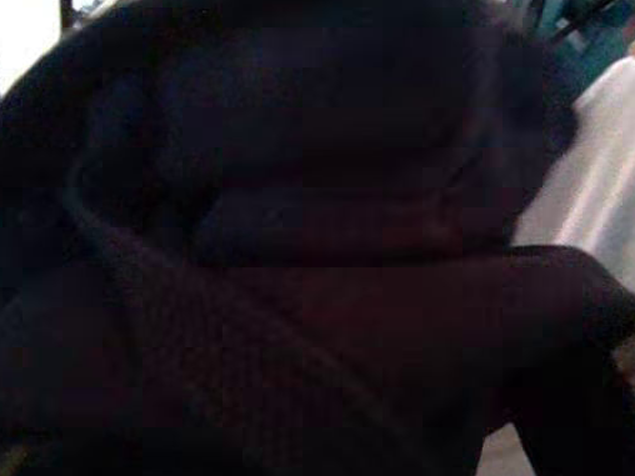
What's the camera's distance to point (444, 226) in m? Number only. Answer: 0.061
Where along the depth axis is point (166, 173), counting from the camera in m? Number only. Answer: 0.060
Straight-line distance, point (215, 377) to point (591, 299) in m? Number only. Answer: 0.046
